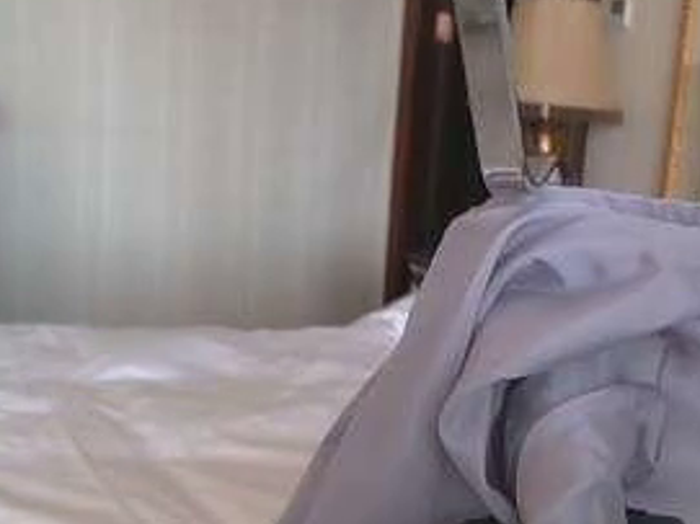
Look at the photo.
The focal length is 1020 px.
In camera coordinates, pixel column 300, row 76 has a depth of 393 centimetres.
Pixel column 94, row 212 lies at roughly 370 centimetres from the camera.
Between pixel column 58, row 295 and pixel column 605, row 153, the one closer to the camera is pixel column 605, row 153.
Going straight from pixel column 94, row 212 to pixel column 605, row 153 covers 179 centimetres.
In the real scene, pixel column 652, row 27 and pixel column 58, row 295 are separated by 219 centimetres, point to point.
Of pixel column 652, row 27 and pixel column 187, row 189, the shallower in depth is pixel column 652, row 27.
